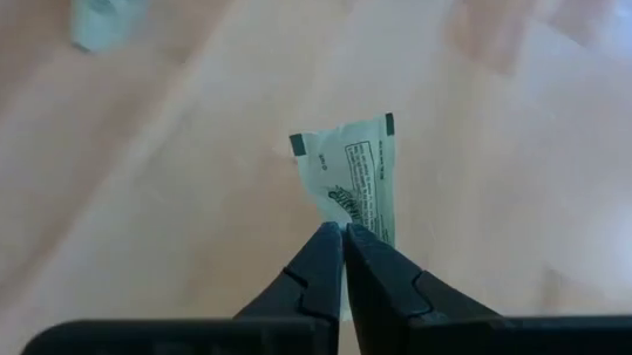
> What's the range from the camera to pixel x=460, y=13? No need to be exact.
8in
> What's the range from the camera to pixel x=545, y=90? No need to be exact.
8in
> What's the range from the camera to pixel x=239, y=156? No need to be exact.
6in
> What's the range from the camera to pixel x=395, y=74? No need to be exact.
7in
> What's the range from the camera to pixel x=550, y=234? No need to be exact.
7in
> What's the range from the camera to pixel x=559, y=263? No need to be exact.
7in
